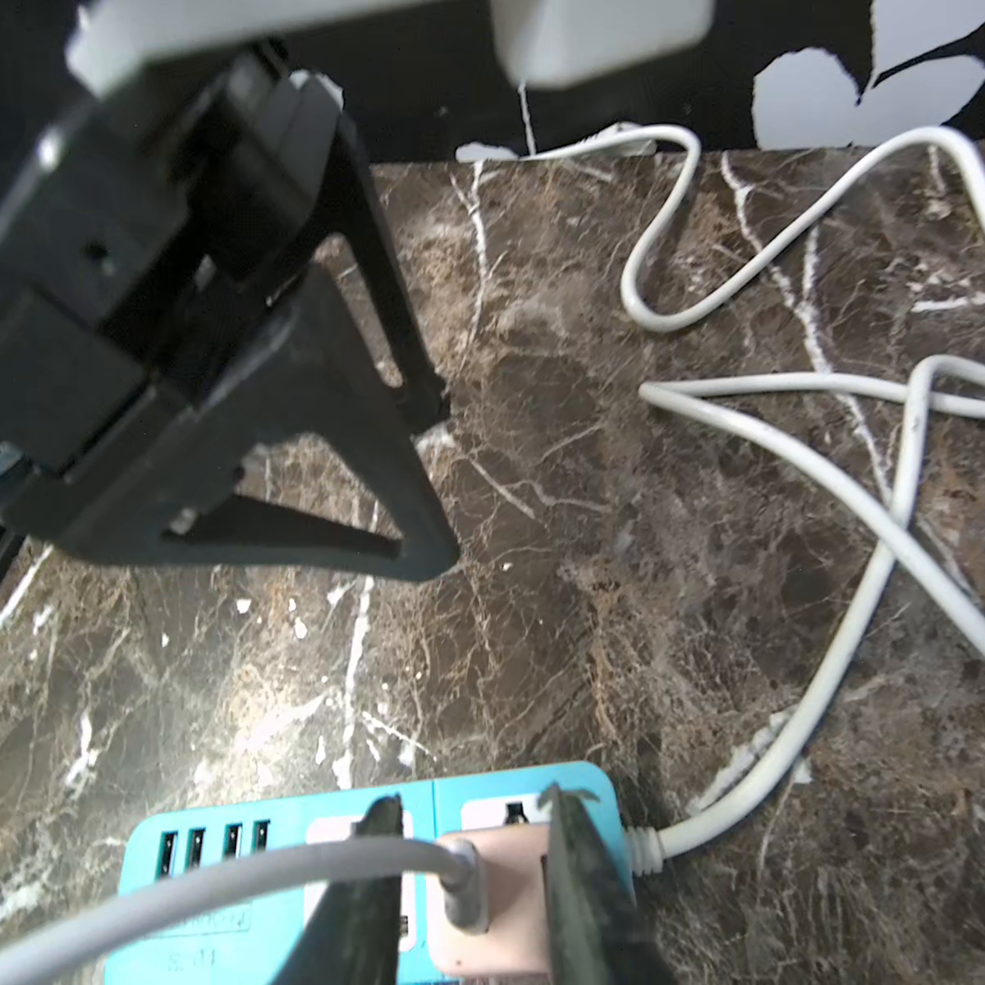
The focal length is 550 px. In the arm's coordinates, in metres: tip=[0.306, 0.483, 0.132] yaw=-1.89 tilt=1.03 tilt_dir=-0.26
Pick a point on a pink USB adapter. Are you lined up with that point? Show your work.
Pink USB adapter: at (503, 922)
Going straight down, the gripper lands at: (479, 834)
Error right in the image ≈ 0.005 m
Error up in the image ≈ -0.014 m
Image right, in the arm's axes = (cos(yaw), sin(yaw)) = (cos(-1.89), sin(-1.89)) = (-0.314, -0.949)
Image up, in the arm's axes = (-sin(yaw), cos(yaw)) = (0.949, -0.314)
Move = error right * image right + error up * image up = 0.005 * (-0.314, -0.949) + (-0.014) * (0.949, -0.314) = (-0.015, 0.000) m
Goal = tip + move = (0.306, 0.483) + (-0.015, 0.000) = (0.291, 0.483) m
Length of the move = sqrt((-0.015)^2 + 0.000^2) = 0.015 m
Lined up (within 0.02 m)? 0.015 < 0.02, so yes
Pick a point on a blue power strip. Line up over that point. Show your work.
Blue power strip: at (212, 840)
Going straight down, the gripper lands at: (479, 834)
Error right in the image ≈ -0.090 m
Error up in the image ≈ 0.001 m
Image right, in the arm's axes = (cos(yaw), sin(yaw)) = (cos(-1.89), sin(-1.89)) = (-0.314, -0.949)
Image up, in the arm's axes = (-sin(yaw), cos(yaw)) = (0.949, -0.314)
Move = error right * image right + error up * image up = -0.090 * (-0.314, -0.949) + 0.001 * (0.949, -0.314) = (0.029, 0.085) m
Goal = tip + move = (0.306, 0.483) + (0.029, 0.085) = (0.335, 0.568) m
Length of the move = sqrt(0.029^2 + 0.085^2) = 0.090 m
Lined up before moving (within 0.02 m)? 0.090 >= 0.02, so no
